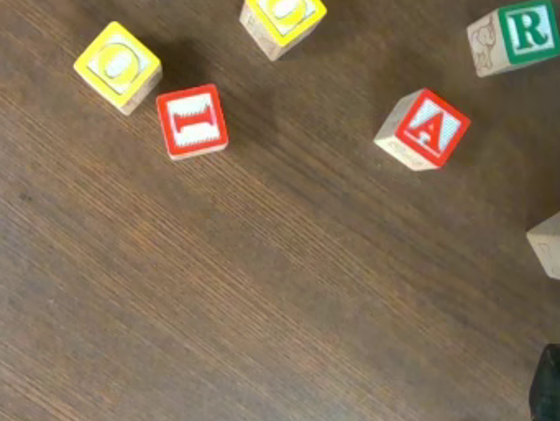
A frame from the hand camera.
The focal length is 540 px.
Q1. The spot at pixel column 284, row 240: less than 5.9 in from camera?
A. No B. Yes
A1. A

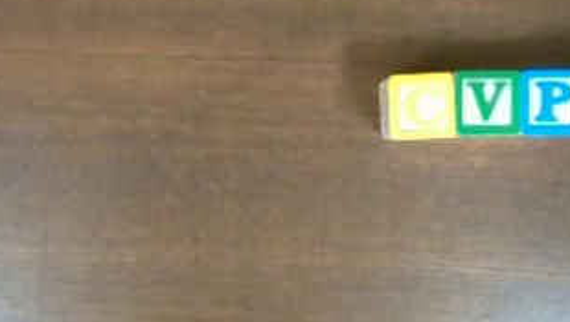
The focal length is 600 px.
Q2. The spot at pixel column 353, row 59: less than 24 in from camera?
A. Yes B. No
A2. A

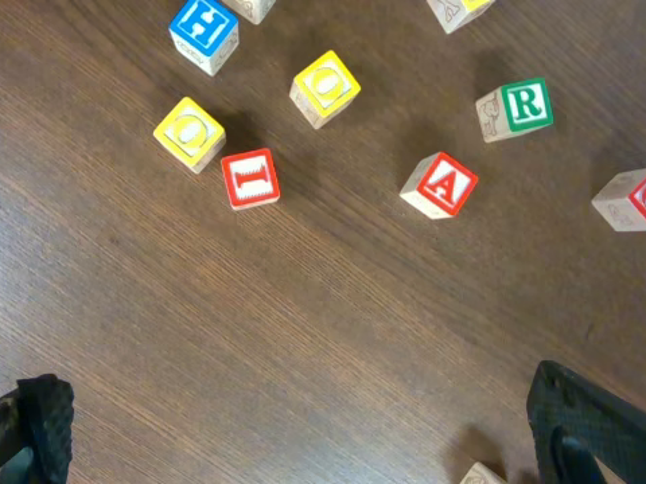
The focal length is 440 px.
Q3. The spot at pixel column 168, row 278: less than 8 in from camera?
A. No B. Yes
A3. A

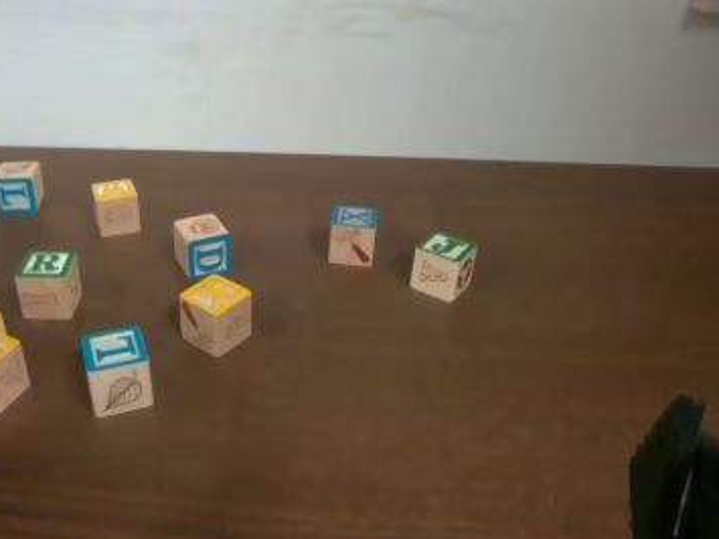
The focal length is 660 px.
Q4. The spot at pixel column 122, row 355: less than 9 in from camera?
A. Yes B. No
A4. B

